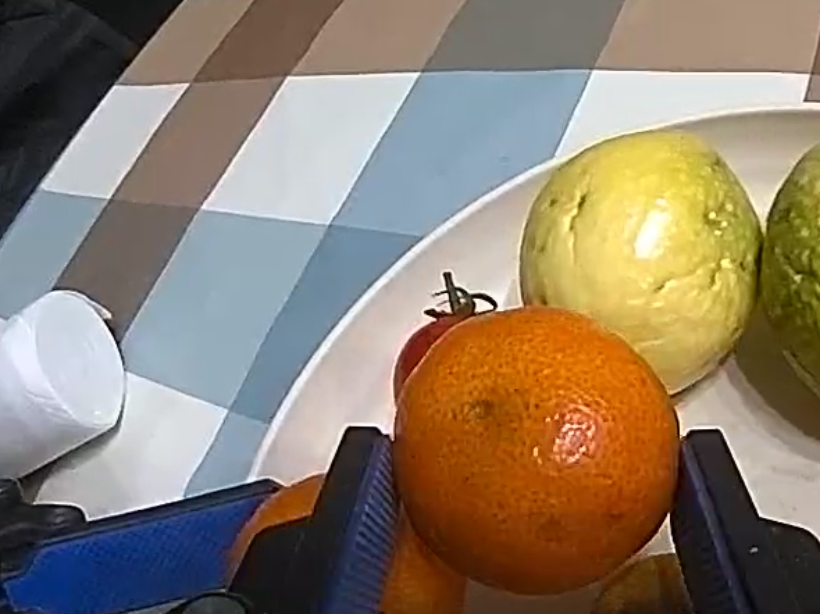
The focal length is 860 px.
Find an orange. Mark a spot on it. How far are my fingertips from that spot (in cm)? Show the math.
Where the fingertips would meet: pixel (540, 485), depth ≈ 12.9 cm
Orange: pixel (534, 432), depth ≈ 10.7 cm
Forward = object depth - fingertip depth = 10.7 - 12.9 = -2.2 cm
Right of the fingertips ≈ -0.1 cm
Down from the fingertips ≈ -1.3 cm
Total distance = √(forward² + right² + down²) = √((-2.2)² + (-0.1)² + (-1.3)²) = 2.6 cm
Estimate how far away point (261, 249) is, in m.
0.262
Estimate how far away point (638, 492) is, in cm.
10.7
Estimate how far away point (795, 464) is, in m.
0.155
